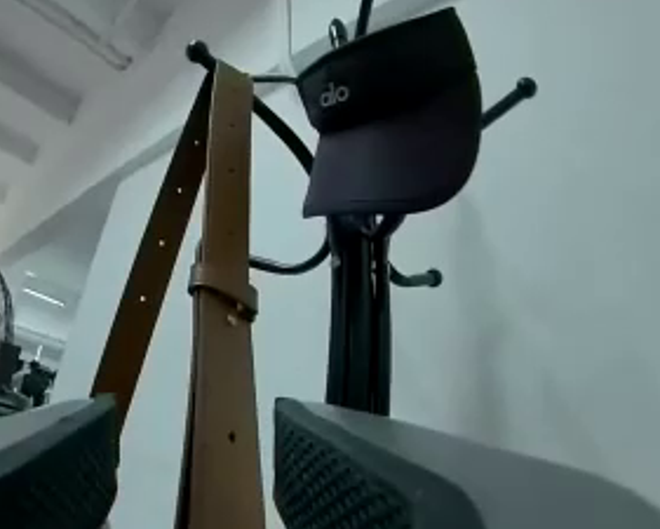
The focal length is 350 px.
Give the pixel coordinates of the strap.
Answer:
(224, 327)

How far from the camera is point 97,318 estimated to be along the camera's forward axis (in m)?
1.093

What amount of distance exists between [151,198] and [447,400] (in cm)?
119.9

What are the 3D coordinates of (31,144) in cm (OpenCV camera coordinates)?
(-314.2, -130.1, 276.3)

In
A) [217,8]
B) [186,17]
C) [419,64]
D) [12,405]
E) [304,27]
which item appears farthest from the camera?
[186,17]

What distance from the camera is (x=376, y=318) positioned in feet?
1.042

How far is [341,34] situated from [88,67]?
2.879 metres

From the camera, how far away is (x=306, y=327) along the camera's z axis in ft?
2.266

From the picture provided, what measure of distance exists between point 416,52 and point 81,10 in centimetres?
261.5

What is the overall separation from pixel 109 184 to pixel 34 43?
71.79 inches

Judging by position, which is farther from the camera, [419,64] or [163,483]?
[163,483]

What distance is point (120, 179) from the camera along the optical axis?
5.050ft

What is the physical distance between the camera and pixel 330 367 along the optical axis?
305 mm

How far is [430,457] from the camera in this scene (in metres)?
0.082

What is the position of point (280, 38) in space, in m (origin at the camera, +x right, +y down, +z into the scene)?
(-0.119, -0.760, 1.076)

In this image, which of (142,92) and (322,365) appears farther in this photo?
(142,92)

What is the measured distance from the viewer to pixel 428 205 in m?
0.233

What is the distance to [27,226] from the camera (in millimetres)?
2164
